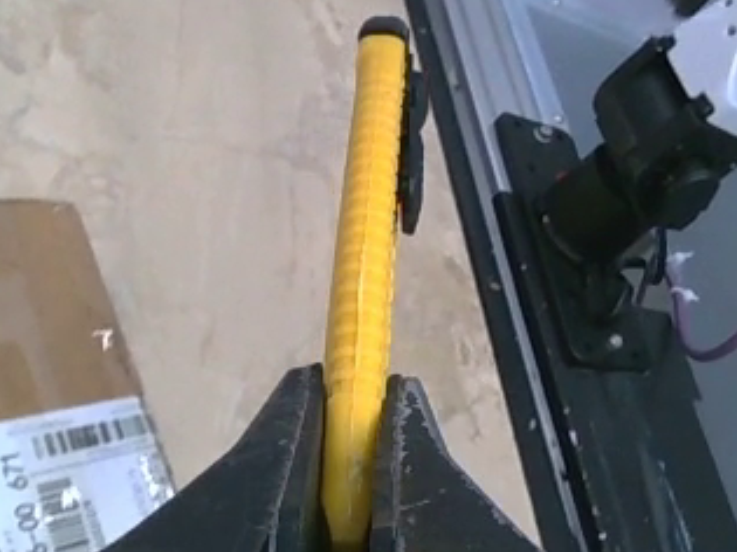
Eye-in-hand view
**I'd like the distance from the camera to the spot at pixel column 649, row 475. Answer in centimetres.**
Depth: 52.5 centimetres.

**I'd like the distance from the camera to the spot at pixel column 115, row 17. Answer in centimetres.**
Depth: 50.9 centimetres.

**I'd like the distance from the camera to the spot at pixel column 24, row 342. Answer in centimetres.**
Depth: 30.2 centimetres.

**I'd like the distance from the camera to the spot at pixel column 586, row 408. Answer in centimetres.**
Depth: 53.1 centimetres.

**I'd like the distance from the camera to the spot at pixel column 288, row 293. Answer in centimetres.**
Depth: 46.7 centimetres.

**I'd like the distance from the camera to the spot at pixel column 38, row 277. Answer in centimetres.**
Depth: 31.7 centimetres.

